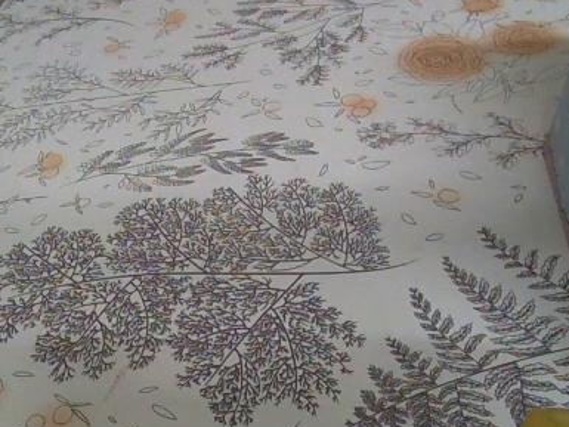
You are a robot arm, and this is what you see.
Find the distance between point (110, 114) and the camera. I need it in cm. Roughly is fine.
Approximately 28 cm.
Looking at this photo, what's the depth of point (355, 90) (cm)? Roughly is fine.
Approximately 28 cm.
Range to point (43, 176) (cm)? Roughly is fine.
Approximately 26 cm.
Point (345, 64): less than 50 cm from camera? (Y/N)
Y.
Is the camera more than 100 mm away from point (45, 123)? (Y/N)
Y.
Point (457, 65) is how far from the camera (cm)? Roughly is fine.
Approximately 29 cm.
